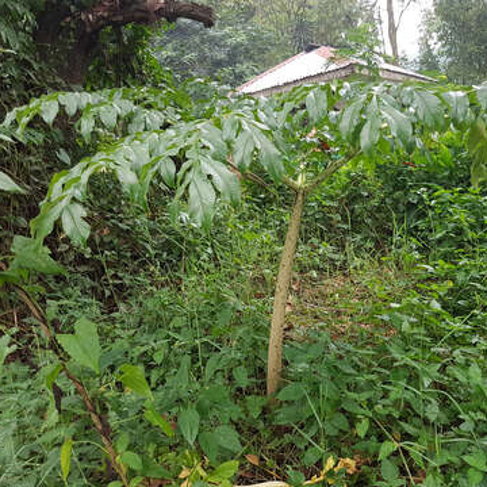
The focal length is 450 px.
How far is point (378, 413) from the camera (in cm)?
186.3
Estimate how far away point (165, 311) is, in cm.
266.4
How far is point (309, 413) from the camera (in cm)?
179.7
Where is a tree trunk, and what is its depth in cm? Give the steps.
Pixel: (283, 296)
Edge pixels: (267, 394), (302, 188)
Size in the image = √((302 - 267)² + (394 - 188)²) = 209 px
Real size ≈ 89.0 cm
Depth = focal length × real size / size in the image = 450 × 89.0 / 209 = 191.6 cm
